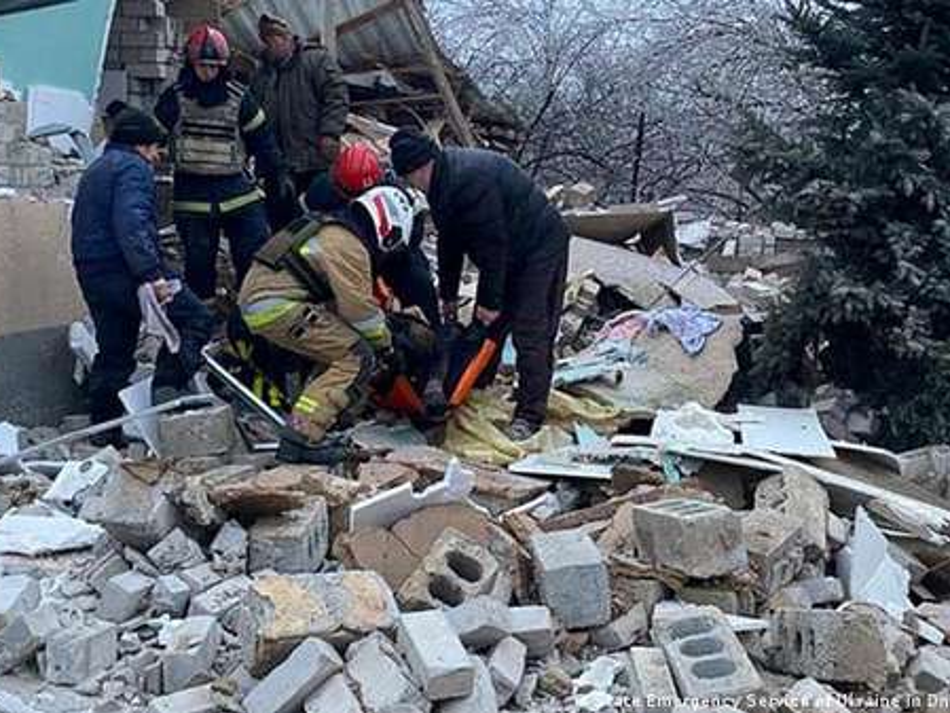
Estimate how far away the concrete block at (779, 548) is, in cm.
471.5
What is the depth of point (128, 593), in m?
4.430
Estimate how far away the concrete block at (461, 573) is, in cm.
440.2
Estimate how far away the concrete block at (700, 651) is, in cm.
394.3
